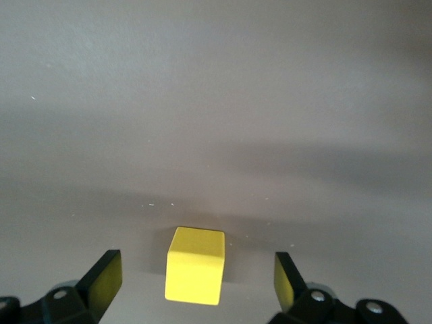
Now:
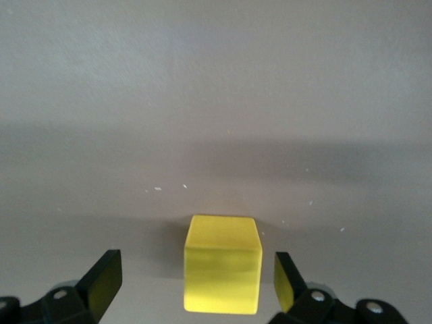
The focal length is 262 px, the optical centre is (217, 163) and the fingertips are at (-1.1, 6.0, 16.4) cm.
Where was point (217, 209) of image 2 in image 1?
[196, 223]
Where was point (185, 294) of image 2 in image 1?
[166, 287]
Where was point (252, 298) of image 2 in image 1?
[215, 294]
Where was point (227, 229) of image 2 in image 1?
[201, 240]
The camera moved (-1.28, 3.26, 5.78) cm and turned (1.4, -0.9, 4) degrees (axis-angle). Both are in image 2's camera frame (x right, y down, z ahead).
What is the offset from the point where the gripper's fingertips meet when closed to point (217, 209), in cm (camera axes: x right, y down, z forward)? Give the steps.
Same point in image 1: (196, 223)
Lens distortion: small
Corrected for the turn = (196, 223) rotated by (-1.4, 0.9, -4) degrees = (205, 231)
Parallax in y = 231 - 209 = 22 px
Pixels from centre = 231 - 163 = 68 px
Depth = (focal length · move down - pixels from centre · move ahead) / parallax = (262 · 3.26 - 68 · 5.78) / 22 = (854.12 - 393.04) / 22 = 461.08 / 22 = 21.0 cm
Right of the camera = (x - centre x) · depth / focal length = (217 - 217) · 21.0 / 262 = 0.0 cm
Down from the camera = (y - centre y) · depth / focal length = (209 - 163) · 21.0 / 262 = 3.7 cm
From the fingertips = (right, down, depth) - fingertips = (0.0, 3.7, 21.0) - (-1.1, 6.0, 16.4) = (1.1, -2.3, 4.6) cm
Between the fingers? no
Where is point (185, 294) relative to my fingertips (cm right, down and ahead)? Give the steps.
Same point in image 1: (166, 287)
Lens distortion: small
Corrected for the turn = (166, 287) rotated by (-1.4, 0.9, -4) degrees = (179, 298)
Parallax in x = 179 - 185 = -6 px, too small to triangulate
Estimated depth ≈ 17.4 cm
Right of the camera = (x - centre x) · depth / focal length = (185 - 217) · 17.4 / 262 = -2.1 cm
Down from the camera = (y - centre y) · depth / focal length = (294 - 163) · 17.4 / 262 = 8.7 cm
From the fingertips = (right, down, depth) - fingertips = (-2.1, 8.7, 17.4) - (-1.1, 6.0, 16.4) = (-1.0, 2.7, 1.0) cm
Between the fingers? no
